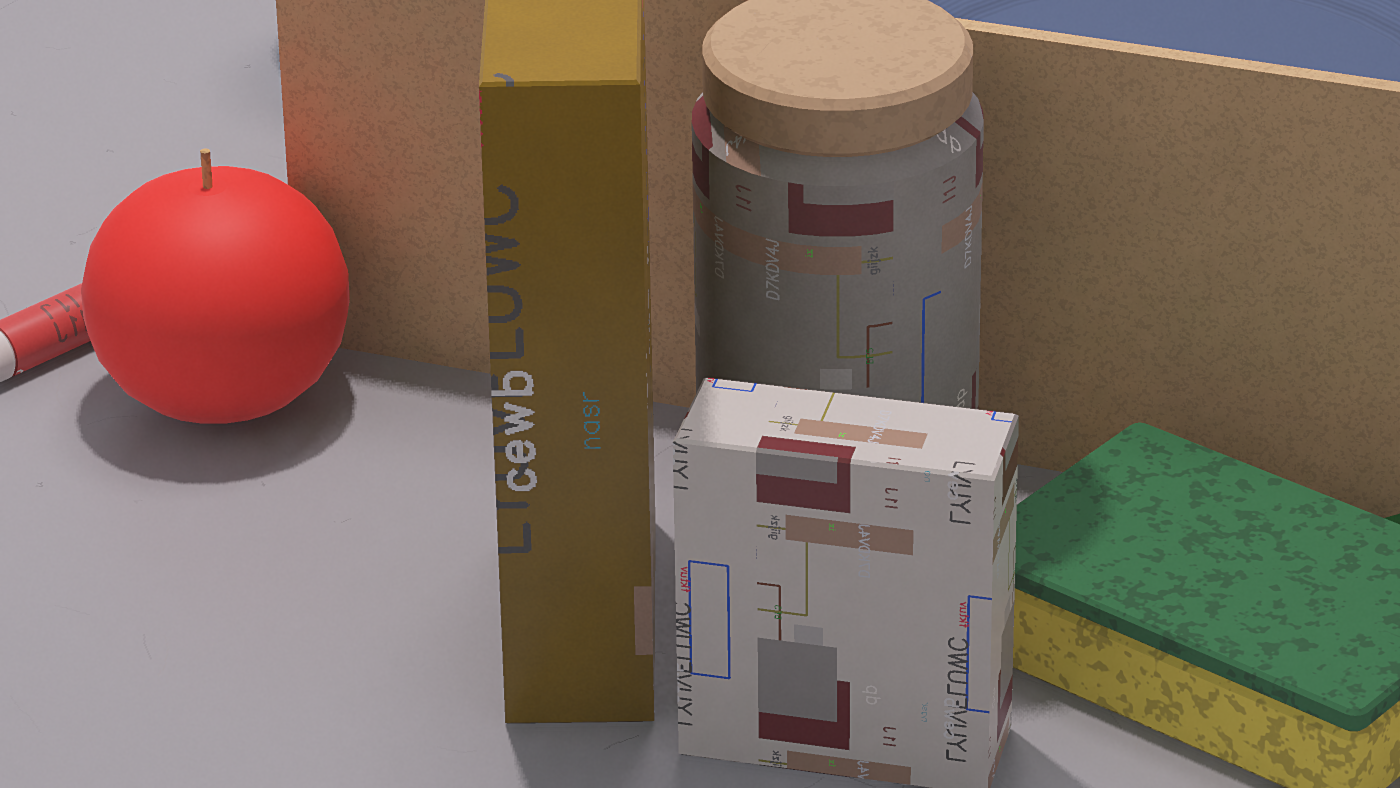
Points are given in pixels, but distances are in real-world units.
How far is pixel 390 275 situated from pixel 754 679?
0.208 metres

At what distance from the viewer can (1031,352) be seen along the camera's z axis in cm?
120.7

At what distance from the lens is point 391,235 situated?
1.256 metres

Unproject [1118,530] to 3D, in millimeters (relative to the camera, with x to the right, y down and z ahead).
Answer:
(98, 32, 1144)

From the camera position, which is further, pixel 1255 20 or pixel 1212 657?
pixel 1255 20

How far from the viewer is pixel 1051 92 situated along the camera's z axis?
1169 millimetres

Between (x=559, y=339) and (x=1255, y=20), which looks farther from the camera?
(x=1255, y=20)

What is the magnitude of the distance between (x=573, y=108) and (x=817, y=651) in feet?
0.456

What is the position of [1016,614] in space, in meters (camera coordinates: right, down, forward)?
(0.074, 0.051, 1.136)

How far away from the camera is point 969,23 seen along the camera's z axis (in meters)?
1.170

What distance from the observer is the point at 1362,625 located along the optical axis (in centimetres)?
110.9

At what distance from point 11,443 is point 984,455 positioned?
0.294 m

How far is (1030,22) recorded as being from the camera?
4.660 ft

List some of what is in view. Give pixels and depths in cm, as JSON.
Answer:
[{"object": "box", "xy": [570, 355], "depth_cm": 107.9}]

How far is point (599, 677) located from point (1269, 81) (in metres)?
0.211

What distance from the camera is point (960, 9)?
4.671ft

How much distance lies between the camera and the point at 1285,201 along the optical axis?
1.162 meters

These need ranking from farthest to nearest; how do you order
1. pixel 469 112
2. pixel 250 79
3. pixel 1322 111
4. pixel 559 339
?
pixel 250 79 > pixel 469 112 > pixel 1322 111 > pixel 559 339
